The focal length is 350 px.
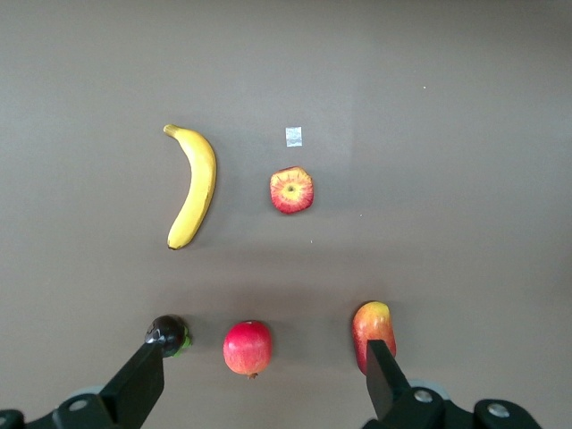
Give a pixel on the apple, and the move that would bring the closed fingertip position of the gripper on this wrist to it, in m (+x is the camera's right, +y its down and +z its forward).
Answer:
[292,189], offset (0.016, -0.102, 0.326)

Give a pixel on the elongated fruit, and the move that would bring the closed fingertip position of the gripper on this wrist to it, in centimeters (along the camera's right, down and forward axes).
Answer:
[374,332], offset (14.2, 11.1, 36.3)

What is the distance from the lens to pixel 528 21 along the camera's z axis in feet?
1.714

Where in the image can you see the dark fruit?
[168,335]

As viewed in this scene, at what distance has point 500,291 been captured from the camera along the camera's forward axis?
0.568m

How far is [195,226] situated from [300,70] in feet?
0.948

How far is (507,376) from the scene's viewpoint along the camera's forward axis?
1.920 ft

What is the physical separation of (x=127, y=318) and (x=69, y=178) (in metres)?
0.245

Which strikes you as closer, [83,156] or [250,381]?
[83,156]

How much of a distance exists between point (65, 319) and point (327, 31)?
2.055 ft

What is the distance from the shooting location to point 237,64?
0.528 metres

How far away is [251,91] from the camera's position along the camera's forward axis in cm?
53.2

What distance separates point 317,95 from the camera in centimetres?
53.3

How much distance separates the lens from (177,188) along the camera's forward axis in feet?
1.800

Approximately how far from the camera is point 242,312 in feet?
1.874

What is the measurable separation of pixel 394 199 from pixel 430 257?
4.44 inches

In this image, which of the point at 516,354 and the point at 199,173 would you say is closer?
the point at 199,173

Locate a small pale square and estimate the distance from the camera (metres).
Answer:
[294, 136], 0.540 metres

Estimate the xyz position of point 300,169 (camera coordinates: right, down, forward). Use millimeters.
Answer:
(17, -71, 501)

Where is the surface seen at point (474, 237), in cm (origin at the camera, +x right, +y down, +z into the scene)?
(30.0, 3.1, 55.7)

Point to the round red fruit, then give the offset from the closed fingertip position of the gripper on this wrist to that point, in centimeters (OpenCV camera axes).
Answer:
[248, 347], offset (-5.0, 12.9, 34.9)

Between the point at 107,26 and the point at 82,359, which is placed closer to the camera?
the point at 107,26
